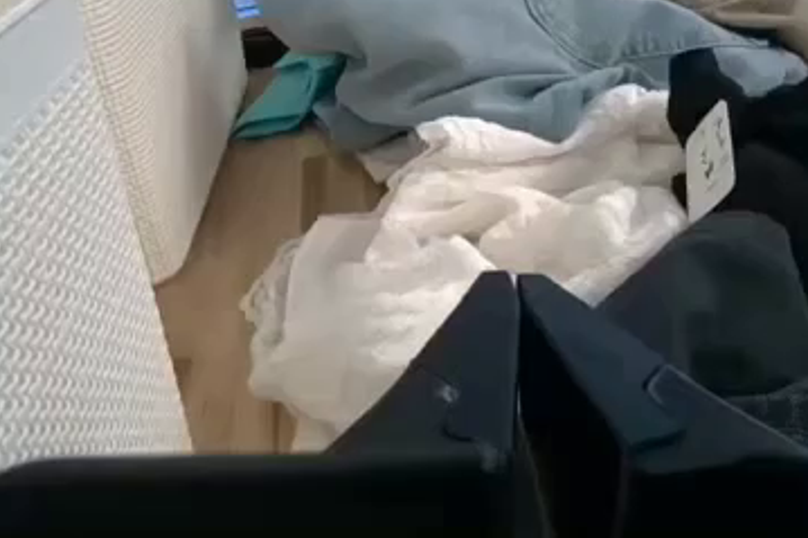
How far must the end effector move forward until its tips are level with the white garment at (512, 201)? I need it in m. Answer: 0.217 m or so.
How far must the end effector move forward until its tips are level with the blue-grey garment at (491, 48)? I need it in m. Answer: 0.326 m or so.
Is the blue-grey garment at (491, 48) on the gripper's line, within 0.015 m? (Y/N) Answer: N
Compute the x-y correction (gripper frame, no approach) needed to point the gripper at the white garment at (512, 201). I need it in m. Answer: It's 0.014 m right and 0.074 m down.
